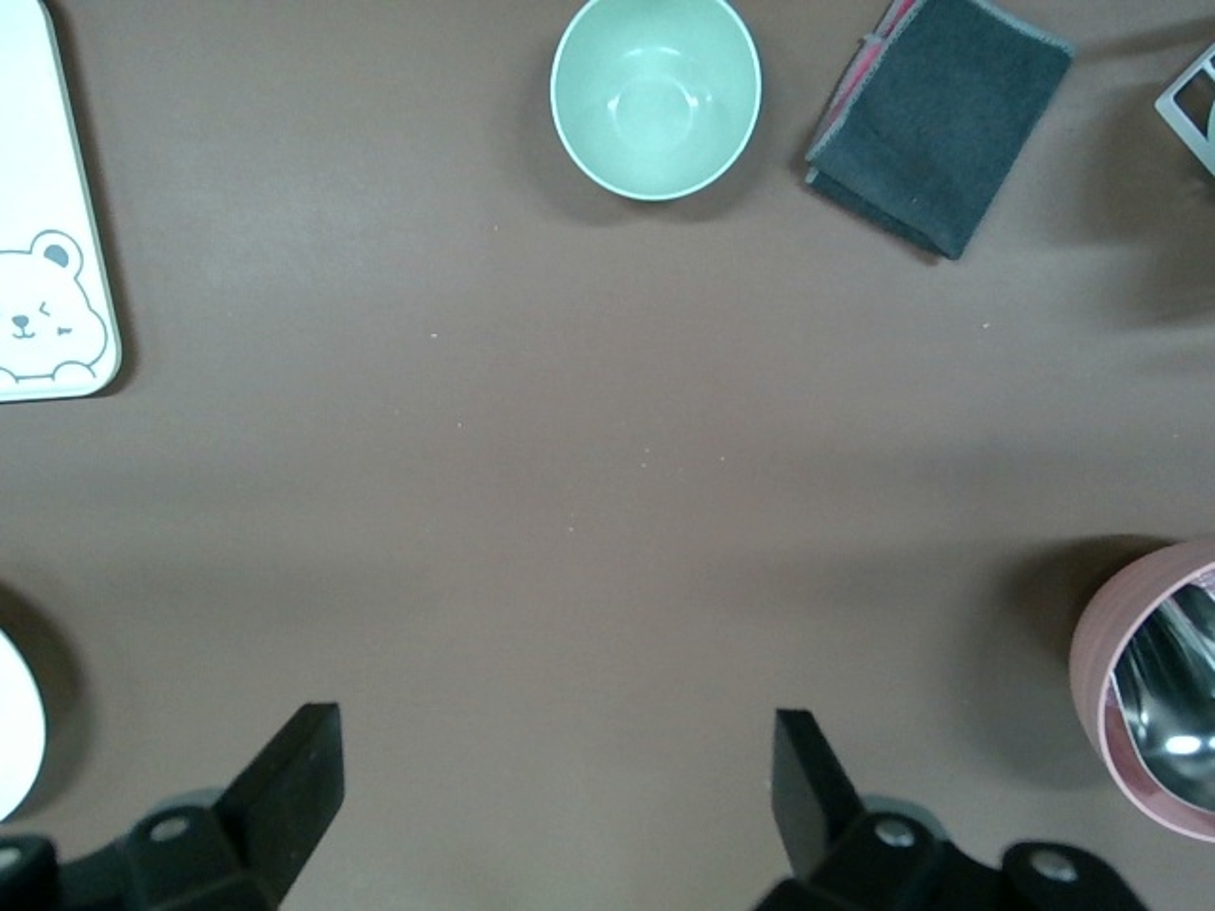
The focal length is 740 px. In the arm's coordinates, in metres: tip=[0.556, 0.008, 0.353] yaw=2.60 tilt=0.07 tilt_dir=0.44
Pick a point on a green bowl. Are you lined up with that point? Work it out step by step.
Green bowl: at (655, 76)
Where the gripper would land: (611, 456)
Error right in the image ≈ 0.031 m
Error up in the image ≈ 0.242 m
Image right, in the arm's axes = (cos(yaw), sin(yaw)) = (cos(2.60), sin(2.60)) = (-0.857, 0.516)
Image up, in the arm's axes = (-sin(yaw), cos(yaw)) = (-0.516, -0.857)
Move = error right × image right + error up × image up = 0.031 × (-0.857, 0.516) + 0.242 × (-0.516, -0.857) = (-0.151, -0.191) m
New position = tip + move = (0.556, 0.008) + (-0.151, -0.191) = (0.405, -0.183) m
Length of the move = √((-0.151)² + (-0.191)²) = 0.243 m
Lined up (within 0.02 m)? 0.243 ≥ 0.02, so no
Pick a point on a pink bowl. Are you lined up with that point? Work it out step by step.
Pink bowl: at (1124, 602)
Where the gripper would land: (611, 456)
Error right in the image ≈ 0.321 m
Error up in the image ≈ -0.083 m
Image right, in the arm's axes = (cos(yaw), sin(yaw)) = (cos(2.60), sin(2.60)) = (-0.857, 0.516)
Image up, in the arm's axes = (-sin(yaw), cos(yaw)) = (-0.516, -0.857)
Move = error right × image right + error up × image up = 0.321 × (-0.857, 0.516) + (-0.083) × (-0.516, -0.857) = (-0.232, 0.237) m
New position = tip + move = (0.556, 0.008) + (-0.232, 0.237) = (0.324, 0.245) m
Length of the move = √((-0.232)² + 0.237²) = 0.332 m
Lined up (within 0.02 m)? 0.332 ≥ 0.02, so no
